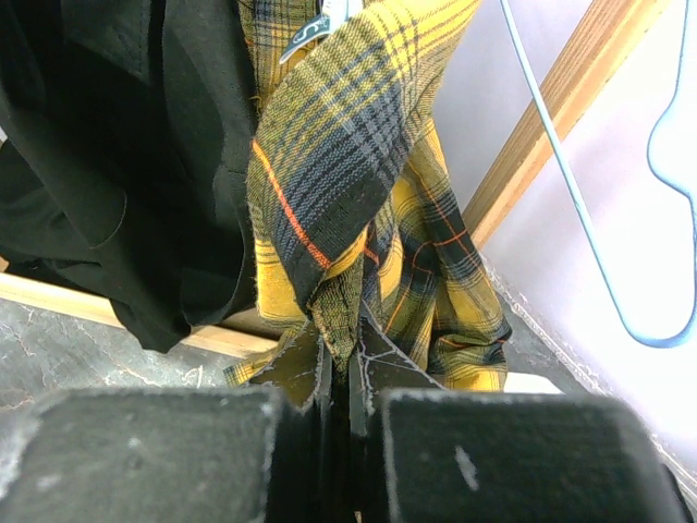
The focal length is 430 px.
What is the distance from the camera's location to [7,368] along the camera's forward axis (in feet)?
1.50

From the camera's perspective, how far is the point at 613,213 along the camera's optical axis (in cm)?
39.6

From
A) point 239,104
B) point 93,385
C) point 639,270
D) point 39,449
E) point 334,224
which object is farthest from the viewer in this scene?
point 93,385

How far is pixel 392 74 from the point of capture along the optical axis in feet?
0.29

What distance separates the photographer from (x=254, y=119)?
17.2 centimetres

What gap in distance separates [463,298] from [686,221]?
198mm

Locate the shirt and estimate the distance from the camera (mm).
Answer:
(327,142), 87 mm

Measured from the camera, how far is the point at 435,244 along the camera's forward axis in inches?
12.64

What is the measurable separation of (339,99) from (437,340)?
1.103ft

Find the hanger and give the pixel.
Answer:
(570, 185)

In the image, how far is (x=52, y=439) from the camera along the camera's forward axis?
3.2 centimetres

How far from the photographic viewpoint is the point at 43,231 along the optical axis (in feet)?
1.40

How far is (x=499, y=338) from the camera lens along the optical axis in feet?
1.20

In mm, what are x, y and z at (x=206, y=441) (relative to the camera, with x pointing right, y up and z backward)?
(-11, -13, -32)

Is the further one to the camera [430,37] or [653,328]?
[653,328]

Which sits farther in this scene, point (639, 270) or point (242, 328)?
point (242, 328)

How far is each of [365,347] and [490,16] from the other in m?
0.42

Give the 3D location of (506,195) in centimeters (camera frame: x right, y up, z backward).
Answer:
(11.5, 4.9, -30.8)

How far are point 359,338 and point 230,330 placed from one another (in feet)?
1.27
